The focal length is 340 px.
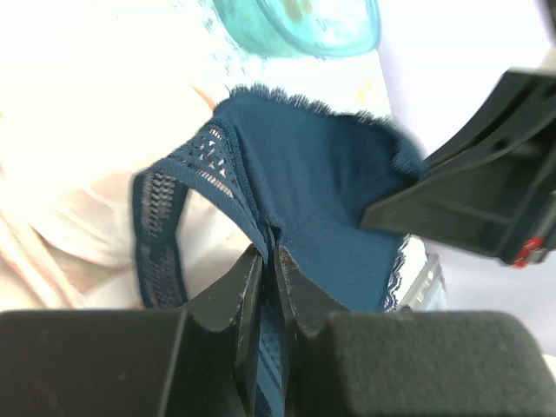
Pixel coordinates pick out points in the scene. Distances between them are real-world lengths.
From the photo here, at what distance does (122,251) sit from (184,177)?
0.123 meters

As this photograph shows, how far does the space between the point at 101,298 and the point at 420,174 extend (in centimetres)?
20.4

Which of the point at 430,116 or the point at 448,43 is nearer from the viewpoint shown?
the point at 448,43

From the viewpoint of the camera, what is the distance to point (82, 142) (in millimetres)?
221

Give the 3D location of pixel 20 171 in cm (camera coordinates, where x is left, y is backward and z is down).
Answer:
(14.0, -18.8, -2.2)

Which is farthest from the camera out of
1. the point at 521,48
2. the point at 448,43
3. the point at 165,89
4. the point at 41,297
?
the point at 448,43

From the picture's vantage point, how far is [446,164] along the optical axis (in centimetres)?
18.8

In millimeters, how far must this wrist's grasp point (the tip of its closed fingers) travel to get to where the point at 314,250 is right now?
39

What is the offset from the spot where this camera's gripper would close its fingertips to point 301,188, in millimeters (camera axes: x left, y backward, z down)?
(-17, -31, -30)

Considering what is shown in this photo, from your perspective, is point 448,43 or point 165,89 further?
point 448,43

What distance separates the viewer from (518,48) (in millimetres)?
527

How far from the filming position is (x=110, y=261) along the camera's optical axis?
21.2 cm

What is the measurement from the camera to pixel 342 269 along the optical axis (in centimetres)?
18.5

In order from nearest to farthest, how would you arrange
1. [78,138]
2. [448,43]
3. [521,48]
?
[78,138]
[521,48]
[448,43]

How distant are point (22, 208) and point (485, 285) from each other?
2.570ft

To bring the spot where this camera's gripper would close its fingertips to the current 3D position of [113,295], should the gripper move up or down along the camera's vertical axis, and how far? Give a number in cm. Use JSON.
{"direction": "down", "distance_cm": 3.5}

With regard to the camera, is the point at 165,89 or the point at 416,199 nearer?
the point at 416,199

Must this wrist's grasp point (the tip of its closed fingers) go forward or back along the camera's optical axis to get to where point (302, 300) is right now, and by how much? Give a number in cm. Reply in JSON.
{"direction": "back", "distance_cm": 6.3}

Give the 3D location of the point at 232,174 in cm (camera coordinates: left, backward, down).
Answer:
(1.6, -13.7, -1.5)

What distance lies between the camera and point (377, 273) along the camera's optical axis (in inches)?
7.71

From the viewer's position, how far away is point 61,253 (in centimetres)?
19.7

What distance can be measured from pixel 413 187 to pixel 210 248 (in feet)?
0.506

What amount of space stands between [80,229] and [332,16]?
1.553ft

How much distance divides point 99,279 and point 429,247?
67.1 cm

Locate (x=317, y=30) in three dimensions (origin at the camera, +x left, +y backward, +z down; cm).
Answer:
(-6.4, -46.9, -25.1)

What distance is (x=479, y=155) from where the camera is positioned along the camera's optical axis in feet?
0.586

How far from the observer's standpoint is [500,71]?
55.0 cm
